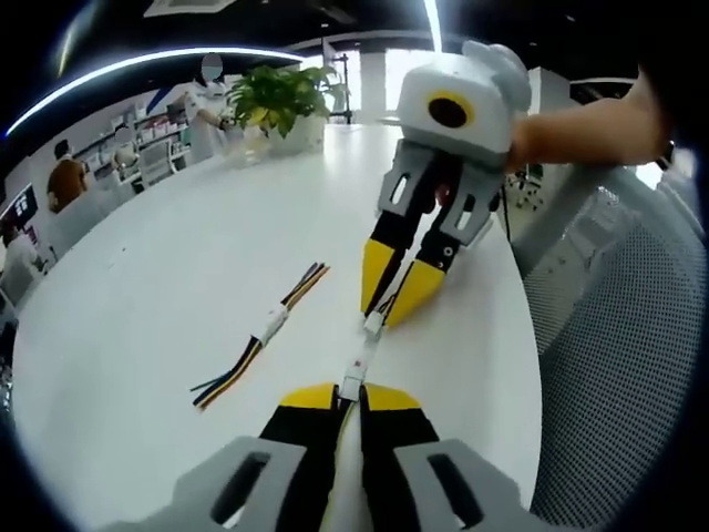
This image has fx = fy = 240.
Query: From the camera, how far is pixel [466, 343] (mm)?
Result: 151
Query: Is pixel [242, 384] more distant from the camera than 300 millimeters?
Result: no
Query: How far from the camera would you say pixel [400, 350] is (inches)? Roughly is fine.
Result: 6
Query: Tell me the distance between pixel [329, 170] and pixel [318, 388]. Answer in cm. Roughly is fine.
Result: 47
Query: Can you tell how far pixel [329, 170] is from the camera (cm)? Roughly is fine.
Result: 48
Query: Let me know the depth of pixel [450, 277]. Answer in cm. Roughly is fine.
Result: 20
